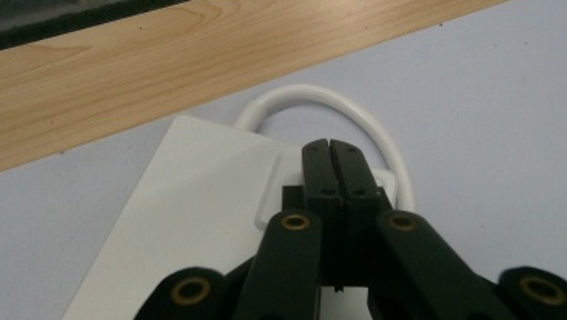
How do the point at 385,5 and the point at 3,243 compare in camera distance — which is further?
the point at 385,5

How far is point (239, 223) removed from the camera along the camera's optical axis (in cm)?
10.9

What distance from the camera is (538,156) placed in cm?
14.8

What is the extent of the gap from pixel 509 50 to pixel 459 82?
0.040m

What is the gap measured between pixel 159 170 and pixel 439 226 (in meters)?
0.111

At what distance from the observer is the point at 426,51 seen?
0.174 m

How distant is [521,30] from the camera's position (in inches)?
7.16

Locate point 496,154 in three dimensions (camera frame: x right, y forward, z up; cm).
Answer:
(9.7, 14.9, 0.2)

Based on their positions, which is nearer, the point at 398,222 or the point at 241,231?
the point at 398,222

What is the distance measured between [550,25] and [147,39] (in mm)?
238

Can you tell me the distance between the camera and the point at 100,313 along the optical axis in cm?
9.8

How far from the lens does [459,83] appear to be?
165mm

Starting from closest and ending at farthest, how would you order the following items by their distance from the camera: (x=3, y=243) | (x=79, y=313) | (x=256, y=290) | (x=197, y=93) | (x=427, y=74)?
(x=256, y=290), (x=79, y=313), (x=3, y=243), (x=427, y=74), (x=197, y=93)

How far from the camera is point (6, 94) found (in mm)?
186

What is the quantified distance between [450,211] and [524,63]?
3.93 inches

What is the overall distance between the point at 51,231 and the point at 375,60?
0.164 metres

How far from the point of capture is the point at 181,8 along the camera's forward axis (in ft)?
0.709

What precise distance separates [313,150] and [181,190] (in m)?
0.047

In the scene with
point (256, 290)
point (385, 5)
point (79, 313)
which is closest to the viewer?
point (256, 290)

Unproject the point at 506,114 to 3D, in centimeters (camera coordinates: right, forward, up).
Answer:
(10.9, 15.8, 2.2)

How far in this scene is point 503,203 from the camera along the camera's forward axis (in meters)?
0.139

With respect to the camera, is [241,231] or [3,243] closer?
[241,231]

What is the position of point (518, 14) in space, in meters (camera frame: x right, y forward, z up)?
(0.137, 0.187, 0.085)
